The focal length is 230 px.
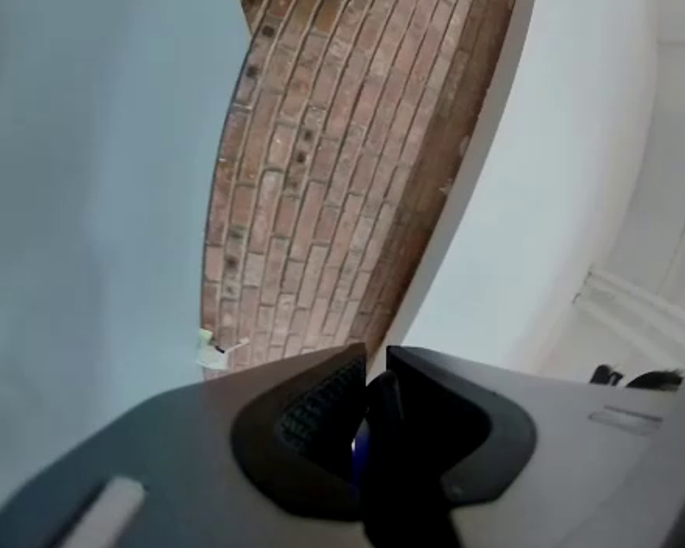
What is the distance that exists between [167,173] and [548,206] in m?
1.127

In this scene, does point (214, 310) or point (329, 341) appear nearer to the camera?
point (214, 310)

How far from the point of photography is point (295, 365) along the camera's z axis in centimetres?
8.7

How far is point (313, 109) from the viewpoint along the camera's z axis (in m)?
0.508

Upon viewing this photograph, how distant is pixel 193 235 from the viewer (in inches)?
20.76

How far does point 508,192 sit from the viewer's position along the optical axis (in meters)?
0.597

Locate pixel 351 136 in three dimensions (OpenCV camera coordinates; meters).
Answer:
(0.016, -0.367, 0.562)

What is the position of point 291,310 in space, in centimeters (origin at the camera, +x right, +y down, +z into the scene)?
(-17.3, 12.6, 81.4)

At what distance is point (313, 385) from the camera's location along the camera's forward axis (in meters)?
0.075

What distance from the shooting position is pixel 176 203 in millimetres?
380

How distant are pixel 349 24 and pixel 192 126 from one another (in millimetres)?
473

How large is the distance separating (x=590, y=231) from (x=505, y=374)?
1.514 metres

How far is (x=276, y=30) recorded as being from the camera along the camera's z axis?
0.382 meters

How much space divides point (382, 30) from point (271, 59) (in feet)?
1.009

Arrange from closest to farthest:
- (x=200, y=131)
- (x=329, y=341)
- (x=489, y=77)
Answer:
(x=200, y=131)
(x=489, y=77)
(x=329, y=341)

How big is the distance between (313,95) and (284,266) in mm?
491

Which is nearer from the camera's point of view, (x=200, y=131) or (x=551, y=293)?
(x=200, y=131)

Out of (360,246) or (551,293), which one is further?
(551,293)

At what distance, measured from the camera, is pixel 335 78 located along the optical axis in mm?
475

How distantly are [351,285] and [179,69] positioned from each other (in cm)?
72.2

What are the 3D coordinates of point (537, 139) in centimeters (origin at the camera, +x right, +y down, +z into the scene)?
(62.3, -41.6, 52.1)

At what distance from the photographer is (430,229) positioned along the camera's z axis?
0.773m

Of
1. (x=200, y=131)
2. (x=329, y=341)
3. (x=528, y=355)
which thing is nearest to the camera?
(x=200, y=131)
